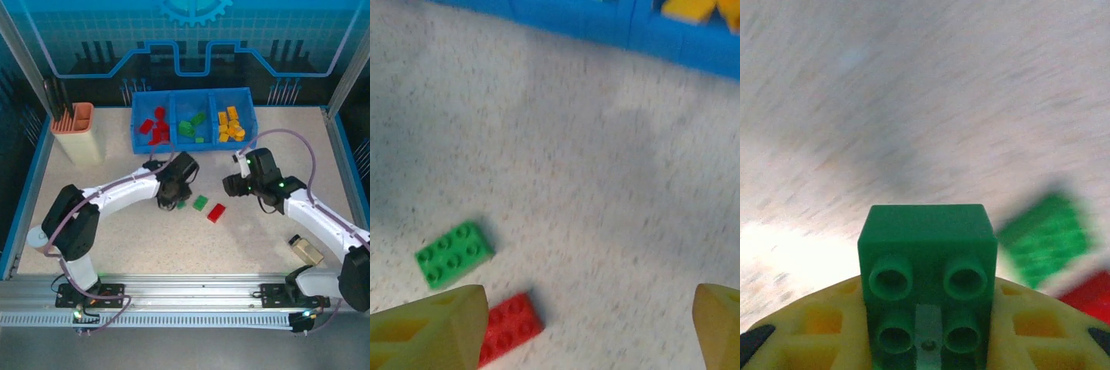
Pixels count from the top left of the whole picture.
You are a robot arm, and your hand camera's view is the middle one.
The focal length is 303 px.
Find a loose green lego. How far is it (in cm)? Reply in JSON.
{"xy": [454, 253], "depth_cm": 22.2}
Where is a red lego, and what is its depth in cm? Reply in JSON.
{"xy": [509, 326], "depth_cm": 20.6}
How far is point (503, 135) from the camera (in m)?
0.270
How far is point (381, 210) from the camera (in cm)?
25.6
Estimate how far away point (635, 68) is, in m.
0.284
